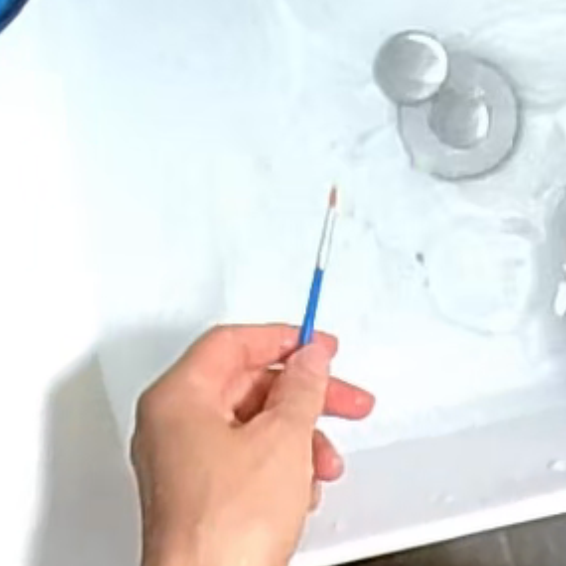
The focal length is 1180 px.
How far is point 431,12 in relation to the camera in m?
0.580

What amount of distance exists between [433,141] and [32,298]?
0.668 ft

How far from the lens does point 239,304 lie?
0.584 metres

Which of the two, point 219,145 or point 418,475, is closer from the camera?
point 418,475

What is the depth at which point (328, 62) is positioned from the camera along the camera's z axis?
58.6 centimetres

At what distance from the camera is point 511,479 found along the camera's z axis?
0.495m

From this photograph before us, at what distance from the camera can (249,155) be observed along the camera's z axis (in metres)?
0.585

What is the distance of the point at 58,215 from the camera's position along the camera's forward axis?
56.6cm

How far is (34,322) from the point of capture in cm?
54.7

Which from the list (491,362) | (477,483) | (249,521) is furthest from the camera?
(491,362)

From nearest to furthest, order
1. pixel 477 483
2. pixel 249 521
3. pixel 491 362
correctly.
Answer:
pixel 249 521 → pixel 477 483 → pixel 491 362

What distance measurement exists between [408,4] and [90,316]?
0.215m

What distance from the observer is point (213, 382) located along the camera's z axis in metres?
0.448

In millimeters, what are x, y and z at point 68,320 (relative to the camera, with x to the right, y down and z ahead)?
(-99, 18, 561)

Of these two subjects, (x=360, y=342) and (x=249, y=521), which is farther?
(x=360, y=342)

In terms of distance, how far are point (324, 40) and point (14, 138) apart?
15.5cm

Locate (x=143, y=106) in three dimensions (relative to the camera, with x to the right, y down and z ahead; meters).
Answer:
(-0.066, -0.085, 0.579)

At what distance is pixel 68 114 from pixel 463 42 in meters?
0.193

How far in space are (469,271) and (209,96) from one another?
15.3cm

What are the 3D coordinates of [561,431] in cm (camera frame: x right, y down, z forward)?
(12.2, 6.6, 51.1)

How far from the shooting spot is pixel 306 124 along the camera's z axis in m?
0.584

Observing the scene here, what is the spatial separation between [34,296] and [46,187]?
0.052 meters

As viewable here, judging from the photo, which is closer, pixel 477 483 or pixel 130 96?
pixel 477 483
